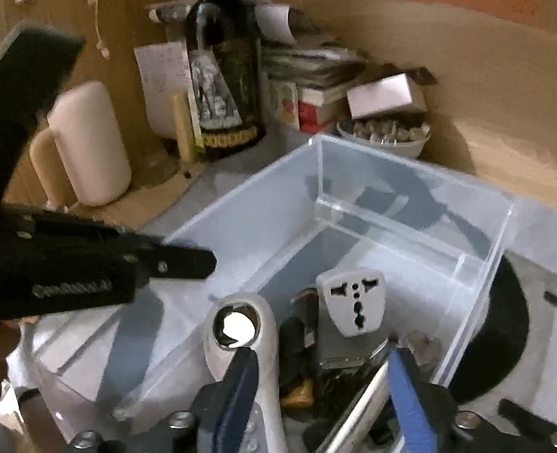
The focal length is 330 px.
Need to know if the silver tube seen at x=344, y=444 is further from the camera than the spot at pixel x=310, y=201. Return a boolean. -> False
please estimate depth for the spot at pixel x=477, y=200
Roughly is fine. -> 19 cm.
Between the spot at pixel x=114, y=428 and the spot at pixel x=282, y=40, what's closest to the camera? -> The spot at pixel x=114, y=428.
Hey, which is nearer the camera, the spot at pixel x=158, y=432 or the spot at pixel x=277, y=403? -> The spot at pixel x=158, y=432.
how about the spot at pixel x=236, y=270, is it farther than 10 cm from the camera
Return a boolean. -> True
